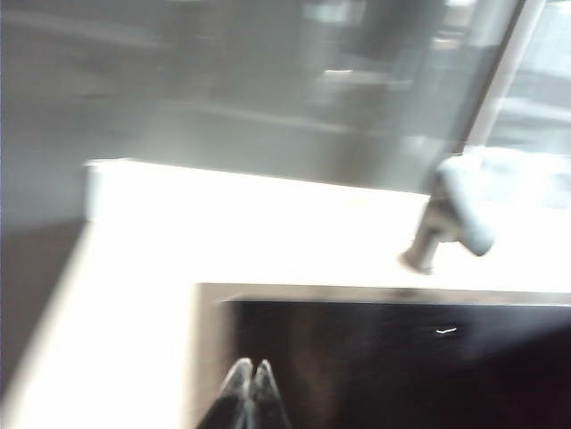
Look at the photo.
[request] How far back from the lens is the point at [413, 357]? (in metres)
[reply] Approx. 0.414 metres.
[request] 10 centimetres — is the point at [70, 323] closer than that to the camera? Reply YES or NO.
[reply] NO.
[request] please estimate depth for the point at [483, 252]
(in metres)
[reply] Approx. 0.380 metres.
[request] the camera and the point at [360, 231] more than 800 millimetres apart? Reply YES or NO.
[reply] NO.
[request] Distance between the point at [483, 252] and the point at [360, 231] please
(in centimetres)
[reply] Approx. 14.6 centimetres.
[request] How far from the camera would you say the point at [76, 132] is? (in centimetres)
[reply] Approx. 38.9 centimetres.
